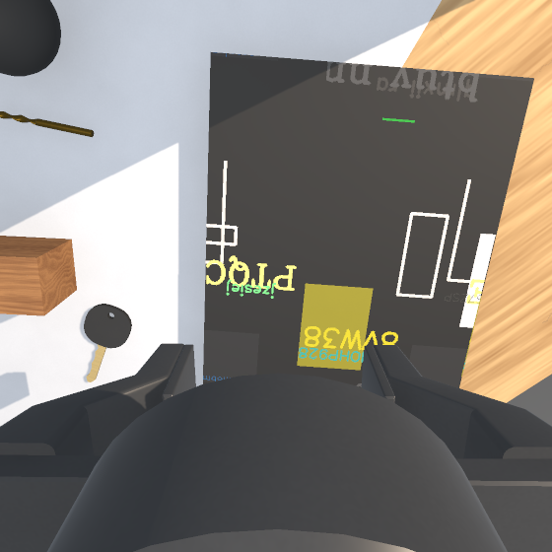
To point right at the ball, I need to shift 10.5 cm to the left and 10.0 cm up.
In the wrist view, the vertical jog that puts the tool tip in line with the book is 2.2 cm up.
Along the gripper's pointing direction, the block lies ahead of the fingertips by 9.8 cm.
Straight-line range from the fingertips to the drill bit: 18.7 cm.
